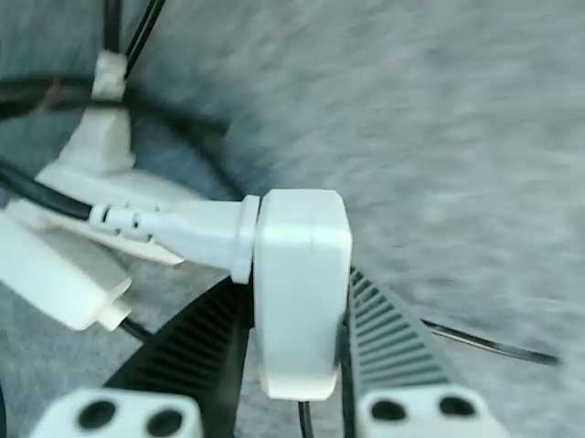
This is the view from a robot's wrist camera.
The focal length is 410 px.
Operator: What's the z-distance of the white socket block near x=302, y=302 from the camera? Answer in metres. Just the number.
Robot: 0.105
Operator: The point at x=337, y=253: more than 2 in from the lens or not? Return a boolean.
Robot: True
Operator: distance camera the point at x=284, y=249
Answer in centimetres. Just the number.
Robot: 9.9
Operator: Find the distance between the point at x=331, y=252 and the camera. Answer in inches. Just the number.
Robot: 3.9
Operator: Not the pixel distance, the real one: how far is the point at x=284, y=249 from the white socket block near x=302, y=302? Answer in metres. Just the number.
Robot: 0.015
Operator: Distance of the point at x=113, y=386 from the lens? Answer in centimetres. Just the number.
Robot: 8.2
